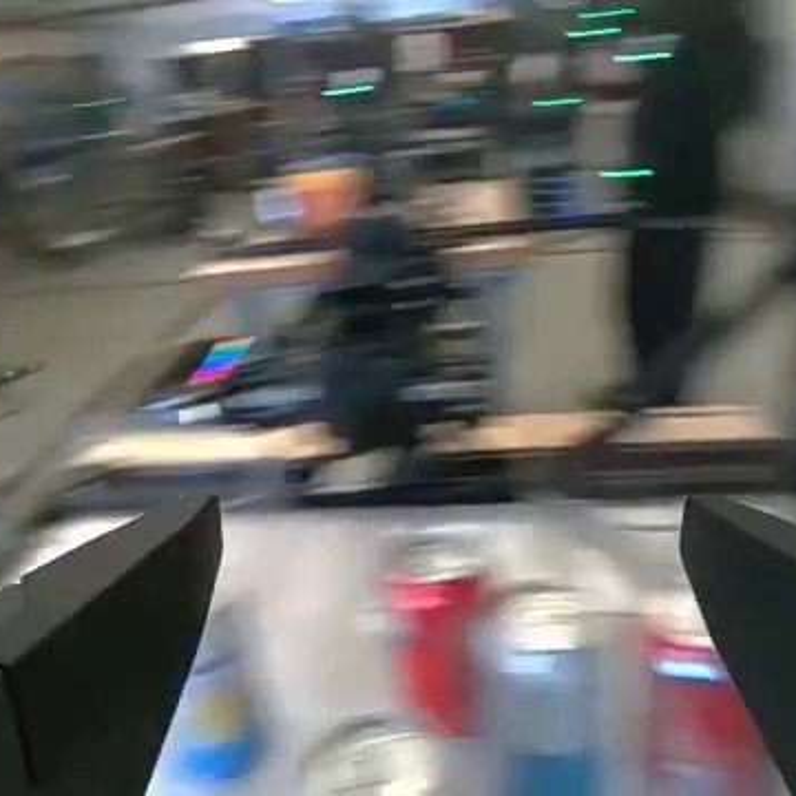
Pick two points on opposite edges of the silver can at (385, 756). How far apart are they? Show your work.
Physical span ≈ 5.7 cm
Edge pixels: (308, 756), (441, 756)
Apparent span = 441 - 308 = 133 px
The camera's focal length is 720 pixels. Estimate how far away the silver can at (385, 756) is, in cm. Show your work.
Depth = focal length × physical span / apparent span = 720 × 5.7 / 133 = 30.9 cm
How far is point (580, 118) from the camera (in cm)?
229.1
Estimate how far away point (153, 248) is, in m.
4.866
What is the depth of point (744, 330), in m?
0.652
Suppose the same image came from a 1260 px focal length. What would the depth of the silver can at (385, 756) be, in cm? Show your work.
Depth = focal length × physical span / apparent span = 1260 × 5.7 / 133 = 54.0 cm
